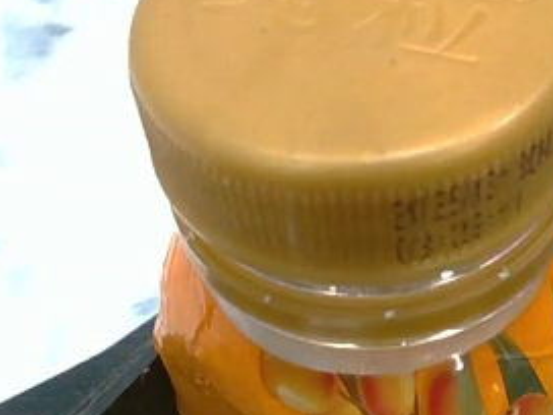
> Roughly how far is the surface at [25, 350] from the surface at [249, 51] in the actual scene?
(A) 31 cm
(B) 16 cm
A
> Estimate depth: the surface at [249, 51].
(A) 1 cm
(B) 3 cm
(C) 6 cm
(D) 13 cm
C
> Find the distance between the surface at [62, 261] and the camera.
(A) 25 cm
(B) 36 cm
B
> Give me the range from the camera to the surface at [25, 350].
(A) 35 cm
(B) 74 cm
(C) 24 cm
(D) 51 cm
A
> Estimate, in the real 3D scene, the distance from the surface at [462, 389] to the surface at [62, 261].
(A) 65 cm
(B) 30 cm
B
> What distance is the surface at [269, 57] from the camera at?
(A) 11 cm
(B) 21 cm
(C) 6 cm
C
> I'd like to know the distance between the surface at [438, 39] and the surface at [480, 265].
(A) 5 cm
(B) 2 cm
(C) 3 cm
B
